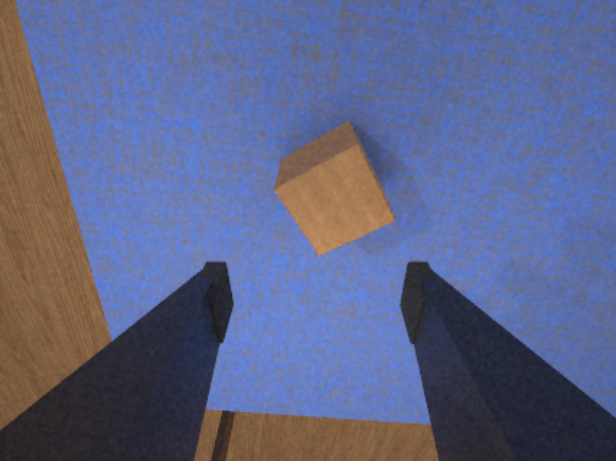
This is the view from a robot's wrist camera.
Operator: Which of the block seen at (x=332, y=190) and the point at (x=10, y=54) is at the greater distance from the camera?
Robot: The point at (x=10, y=54)
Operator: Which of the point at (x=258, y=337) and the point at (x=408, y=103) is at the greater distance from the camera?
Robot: The point at (x=258, y=337)
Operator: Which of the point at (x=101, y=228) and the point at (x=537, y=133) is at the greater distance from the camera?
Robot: The point at (x=101, y=228)
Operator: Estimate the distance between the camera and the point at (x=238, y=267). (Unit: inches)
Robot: 10.4 inches
